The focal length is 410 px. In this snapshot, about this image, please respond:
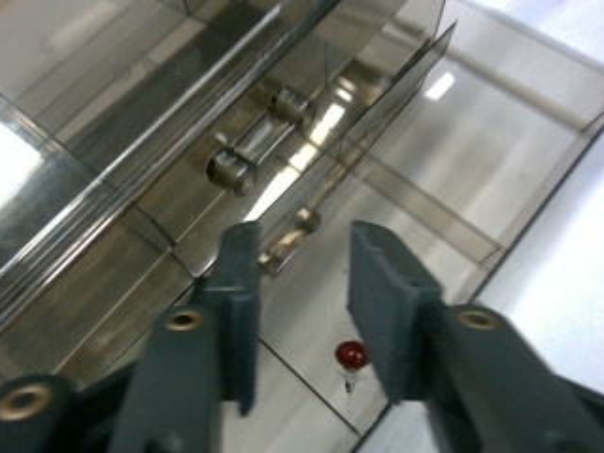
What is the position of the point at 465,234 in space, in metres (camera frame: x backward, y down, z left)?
(-0.189, 0.004, -0.073)

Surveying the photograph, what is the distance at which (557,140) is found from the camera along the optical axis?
20.8 centimetres

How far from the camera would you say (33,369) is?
16.9cm

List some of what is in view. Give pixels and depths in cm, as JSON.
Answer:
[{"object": "small red bead", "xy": [352, 355], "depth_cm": 16.7}, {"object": "drawer handle", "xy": [287, 248], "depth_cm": 18.1}]

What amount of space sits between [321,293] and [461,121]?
4.55 inches

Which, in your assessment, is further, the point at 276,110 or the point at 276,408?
the point at 276,408

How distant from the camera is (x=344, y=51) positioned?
13.4cm

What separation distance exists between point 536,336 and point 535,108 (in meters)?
0.12

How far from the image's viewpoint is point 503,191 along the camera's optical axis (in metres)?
0.20

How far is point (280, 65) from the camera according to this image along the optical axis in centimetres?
10.9

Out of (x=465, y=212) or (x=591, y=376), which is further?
(x=465, y=212)

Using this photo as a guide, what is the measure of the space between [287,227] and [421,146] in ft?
0.28

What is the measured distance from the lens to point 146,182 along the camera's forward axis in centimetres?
8.9

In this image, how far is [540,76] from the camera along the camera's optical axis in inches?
8.84

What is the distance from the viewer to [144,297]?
18.2cm

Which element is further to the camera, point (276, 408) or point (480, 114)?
point (480, 114)

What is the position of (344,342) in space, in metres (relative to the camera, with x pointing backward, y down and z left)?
(-0.171, 0.048, -0.017)

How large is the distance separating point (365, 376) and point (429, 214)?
0.08m
